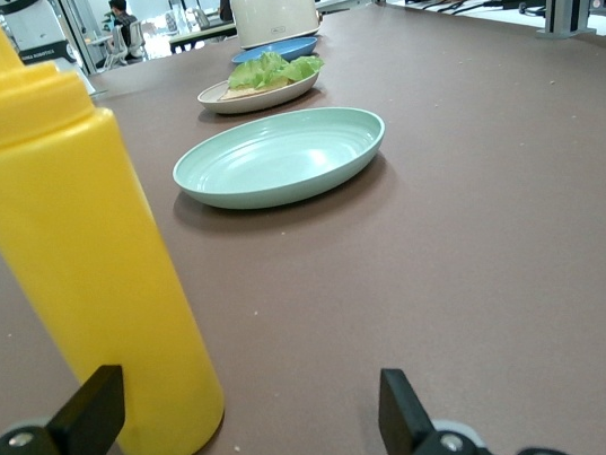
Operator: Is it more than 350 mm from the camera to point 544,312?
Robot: no
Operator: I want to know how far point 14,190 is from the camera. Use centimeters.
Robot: 10.9
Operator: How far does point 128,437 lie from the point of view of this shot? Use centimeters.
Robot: 16.1
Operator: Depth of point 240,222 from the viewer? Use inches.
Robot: 13.3
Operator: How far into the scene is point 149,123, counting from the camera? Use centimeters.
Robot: 70.7
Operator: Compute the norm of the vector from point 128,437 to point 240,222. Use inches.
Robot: 7.7
